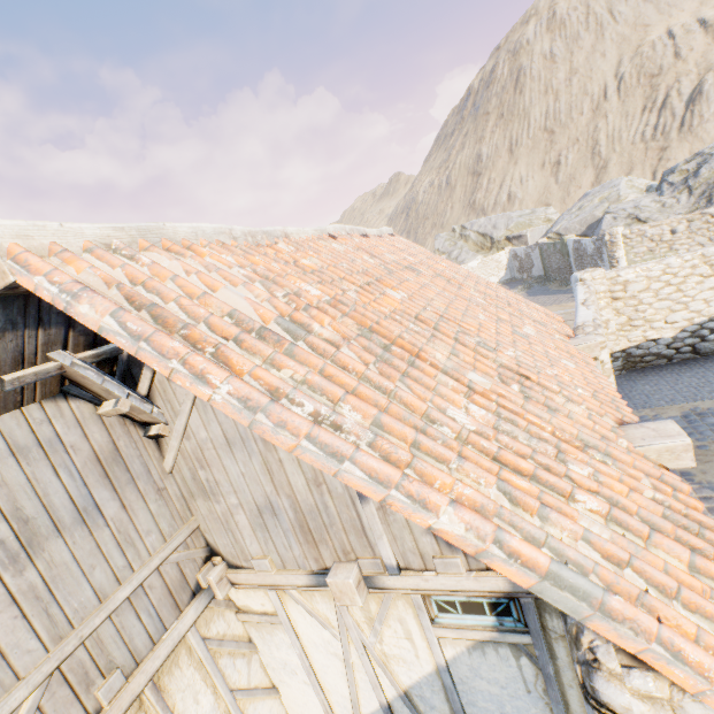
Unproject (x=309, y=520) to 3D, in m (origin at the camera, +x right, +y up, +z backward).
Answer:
(-0.36, -1.26, -2.84)

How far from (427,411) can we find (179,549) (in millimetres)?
2558

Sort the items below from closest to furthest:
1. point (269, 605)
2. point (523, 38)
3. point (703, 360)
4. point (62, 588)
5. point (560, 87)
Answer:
point (62, 588) → point (269, 605) → point (703, 360) → point (560, 87) → point (523, 38)

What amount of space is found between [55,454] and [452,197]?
79.6m

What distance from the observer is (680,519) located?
2.22m

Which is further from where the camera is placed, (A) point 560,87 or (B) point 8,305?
(A) point 560,87

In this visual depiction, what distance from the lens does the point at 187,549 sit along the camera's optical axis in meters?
3.22

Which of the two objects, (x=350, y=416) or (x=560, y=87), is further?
(x=560, y=87)

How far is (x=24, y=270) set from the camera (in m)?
1.78

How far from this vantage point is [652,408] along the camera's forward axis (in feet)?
28.8

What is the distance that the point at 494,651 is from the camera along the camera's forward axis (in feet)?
9.07

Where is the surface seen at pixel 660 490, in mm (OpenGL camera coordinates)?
(2089, -917, -2513)

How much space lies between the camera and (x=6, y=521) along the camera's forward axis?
88.0 inches

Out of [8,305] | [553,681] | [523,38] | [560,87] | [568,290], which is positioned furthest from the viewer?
[523,38]

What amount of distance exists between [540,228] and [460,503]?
4176 centimetres

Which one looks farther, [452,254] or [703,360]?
[452,254]

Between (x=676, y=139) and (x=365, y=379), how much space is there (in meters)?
59.7

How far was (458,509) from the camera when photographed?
150 cm

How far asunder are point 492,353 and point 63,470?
3578 mm

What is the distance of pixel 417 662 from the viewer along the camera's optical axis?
10.1 feet

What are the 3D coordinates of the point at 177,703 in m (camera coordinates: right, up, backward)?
(-1.48, -2.85, -3.04)

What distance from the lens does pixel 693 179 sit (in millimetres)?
22259

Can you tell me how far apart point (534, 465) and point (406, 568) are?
1289 millimetres
